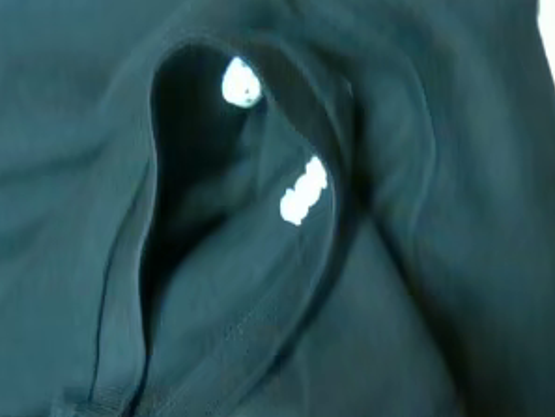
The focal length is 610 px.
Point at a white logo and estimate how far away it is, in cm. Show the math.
Location: (299, 197)
Edges: (285, 217), (323, 167)
Span in the image = √((323 - 285)² + (217 - 167)²) = 63 px
True span ≈ 1.7 cm
Distance = focal length · true span / span in the image = 610 · 1.7 / 63 = 16.5 cm
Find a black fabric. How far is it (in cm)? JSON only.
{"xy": [292, 395], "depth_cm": 15.7}
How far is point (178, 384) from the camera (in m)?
0.168
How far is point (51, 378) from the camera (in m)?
0.185
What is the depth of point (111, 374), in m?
0.176
